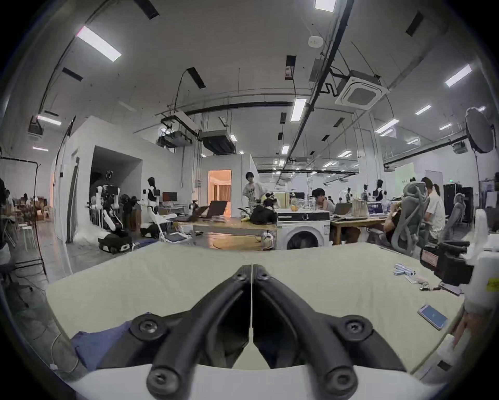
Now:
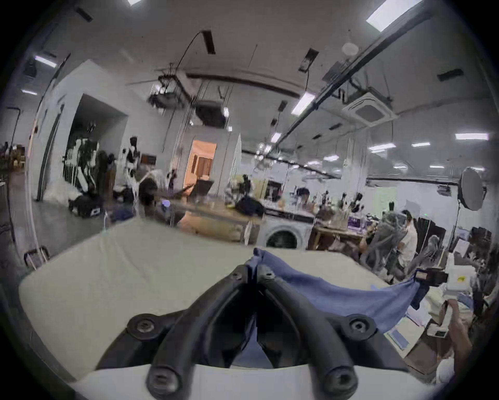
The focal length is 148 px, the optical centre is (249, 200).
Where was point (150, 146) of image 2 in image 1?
[169, 184]
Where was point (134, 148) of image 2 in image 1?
[153, 187]
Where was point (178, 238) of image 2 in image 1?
[197, 252]
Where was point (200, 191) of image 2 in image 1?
[215, 211]
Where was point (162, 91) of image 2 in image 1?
[168, 131]
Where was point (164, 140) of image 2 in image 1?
[181, 177]
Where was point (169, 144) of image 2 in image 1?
[186, 179]
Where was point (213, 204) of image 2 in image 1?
[228, 220]
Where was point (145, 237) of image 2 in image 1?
[165, 254]
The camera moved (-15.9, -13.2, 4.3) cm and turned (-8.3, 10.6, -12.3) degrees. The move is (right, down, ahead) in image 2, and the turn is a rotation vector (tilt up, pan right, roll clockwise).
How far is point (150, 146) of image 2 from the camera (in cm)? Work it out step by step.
Match in image 1: (169, 184)
Lens distortion: too large to triangulate
Estimated depth ≈ 447.4 cm
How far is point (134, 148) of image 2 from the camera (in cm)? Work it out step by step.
Match in image 1: (153, 187)
Lens distortion: too large to triangulate
Estimated depth ≈ 260.8 cm
